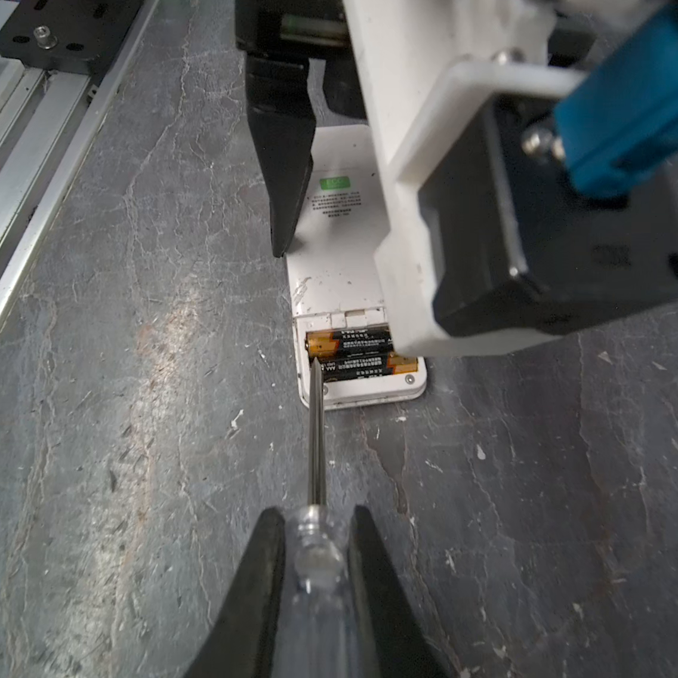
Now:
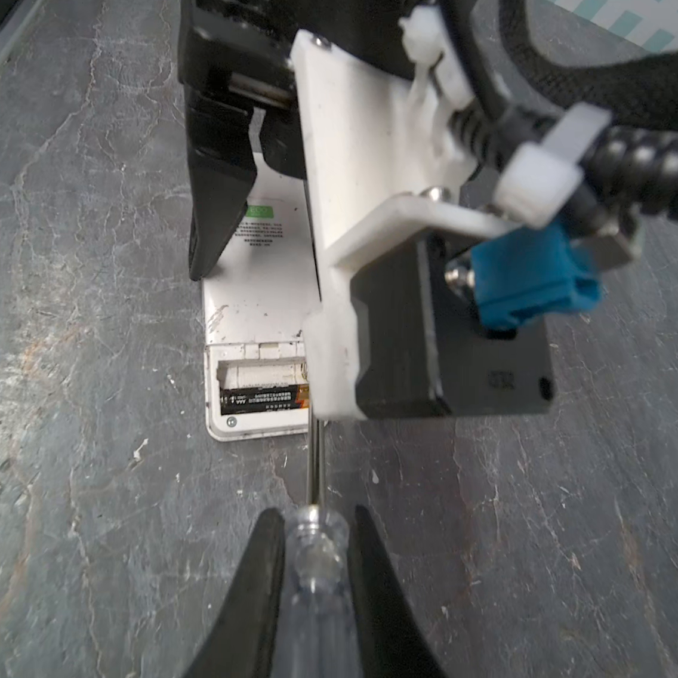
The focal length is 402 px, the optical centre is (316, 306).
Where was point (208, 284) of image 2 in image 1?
[291, 260]
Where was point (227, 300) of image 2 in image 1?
[310, 272]
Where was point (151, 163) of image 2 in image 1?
[236, 157]
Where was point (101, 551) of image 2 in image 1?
[206, 511]
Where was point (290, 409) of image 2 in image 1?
[382, 375]
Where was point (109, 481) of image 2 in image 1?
[211, 448]
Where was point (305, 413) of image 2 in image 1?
[397, 378]
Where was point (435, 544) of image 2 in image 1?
[561, 531]
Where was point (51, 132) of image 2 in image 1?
[152, 145]
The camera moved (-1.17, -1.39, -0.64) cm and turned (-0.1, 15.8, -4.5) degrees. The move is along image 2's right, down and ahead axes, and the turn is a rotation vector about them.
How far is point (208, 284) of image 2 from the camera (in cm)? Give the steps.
Match in image 1: (291, 260)
Lens distortion: small
Corrected for the turn = (291, 260) rotated by (0.1, -15.8, 4.5) degrees = (179, 250)
Parallax in y = 250 - 284 = -34 px
Pixels from centre = 250 - 306 = -56 px
Depth = (focal length * move down - pixels from centre * move ahead) / parallax = (402 * (-1.39) - (-56) * (-0.64)) / (-34) = (-558.78 - 35.84) / (-34) = -594.62 / (-34) = 17.5 cm
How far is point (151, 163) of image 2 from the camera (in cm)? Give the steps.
Match in image 1: (236, 157)
Lens distortion: small, but non-square pixels can throw off triangulation
Depth ~ 21.5 cm
